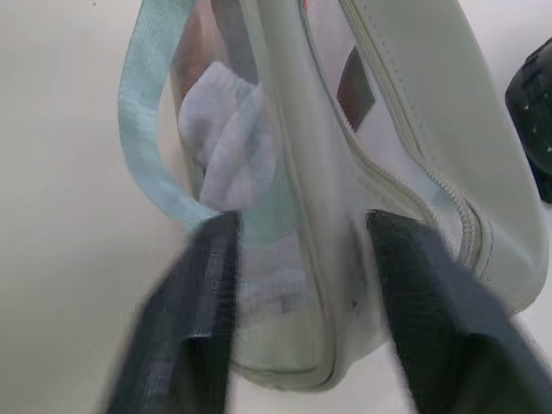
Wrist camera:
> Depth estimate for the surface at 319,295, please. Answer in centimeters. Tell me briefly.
Seen from the camera, the surface at 319,295 lies at a depth of 9.0 centimeters.
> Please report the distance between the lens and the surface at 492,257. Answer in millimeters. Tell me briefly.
From the viewpoint of this photo, the surface at 492,257 is 107 millimeters away.
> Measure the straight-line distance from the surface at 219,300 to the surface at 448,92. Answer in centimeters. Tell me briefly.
The surface at 448,92 lies at a distance from the surface at 219,300 of about 10.2 centimeters.
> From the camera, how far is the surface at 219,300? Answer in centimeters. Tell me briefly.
The distance from the camera to the surface at 219,300 is 6.5 centimeters.
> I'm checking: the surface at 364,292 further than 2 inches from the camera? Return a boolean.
True
